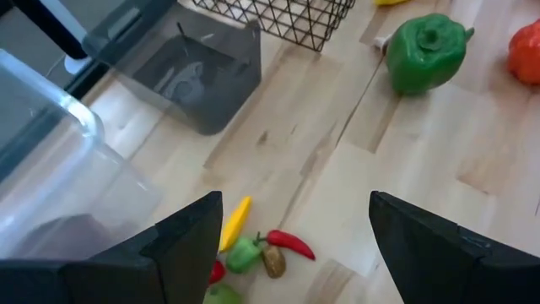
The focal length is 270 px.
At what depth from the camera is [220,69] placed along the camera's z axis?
0.393m

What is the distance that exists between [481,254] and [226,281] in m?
0.262

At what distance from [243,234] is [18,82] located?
0.273 m

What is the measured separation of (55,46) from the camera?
1.733 m

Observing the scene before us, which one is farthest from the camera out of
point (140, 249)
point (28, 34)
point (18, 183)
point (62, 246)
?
point (28, 34)

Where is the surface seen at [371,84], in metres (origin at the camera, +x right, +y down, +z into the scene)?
(0.131, -0.093, 0.360)

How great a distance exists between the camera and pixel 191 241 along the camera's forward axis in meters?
0.074

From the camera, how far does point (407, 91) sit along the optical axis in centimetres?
32.5

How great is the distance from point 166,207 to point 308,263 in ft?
0.570

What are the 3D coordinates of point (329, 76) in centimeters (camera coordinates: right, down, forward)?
(7.8, -10.6, 37.2)

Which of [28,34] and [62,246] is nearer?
[62,246]

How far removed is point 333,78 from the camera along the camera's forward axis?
370 mm

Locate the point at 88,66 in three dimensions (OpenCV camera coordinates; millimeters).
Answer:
(-273, -131, 401)

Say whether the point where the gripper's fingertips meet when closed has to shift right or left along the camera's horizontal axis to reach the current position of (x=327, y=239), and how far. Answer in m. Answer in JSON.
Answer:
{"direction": "right", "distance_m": 0.048}

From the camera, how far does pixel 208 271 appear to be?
0.090 metres

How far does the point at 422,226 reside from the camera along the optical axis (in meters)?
0.074

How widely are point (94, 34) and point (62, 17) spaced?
147.8 centimetres

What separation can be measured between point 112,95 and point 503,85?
0.528m

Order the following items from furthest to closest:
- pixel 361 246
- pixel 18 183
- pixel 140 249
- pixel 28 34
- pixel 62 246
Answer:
pixel 28 34, pixel 18 183, pixel 361 246, pixel 62 246, pixel 140 249

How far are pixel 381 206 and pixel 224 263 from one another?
0.230m

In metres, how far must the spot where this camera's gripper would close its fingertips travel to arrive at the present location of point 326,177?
0.211

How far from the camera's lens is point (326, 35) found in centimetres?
40.0

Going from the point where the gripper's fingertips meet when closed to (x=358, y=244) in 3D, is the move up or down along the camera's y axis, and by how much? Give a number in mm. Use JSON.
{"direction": "down", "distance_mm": 74}

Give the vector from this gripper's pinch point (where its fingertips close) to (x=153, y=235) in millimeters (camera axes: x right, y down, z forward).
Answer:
(-40, 1, -40)

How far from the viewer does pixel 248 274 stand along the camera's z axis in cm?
28.0

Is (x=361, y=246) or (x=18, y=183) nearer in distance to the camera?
(x=361, y=246)
